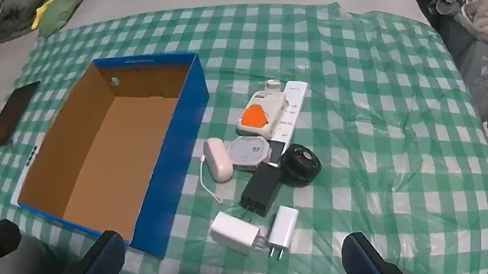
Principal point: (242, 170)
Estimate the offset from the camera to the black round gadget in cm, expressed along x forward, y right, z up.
(35.7, 9.1, -0.5)
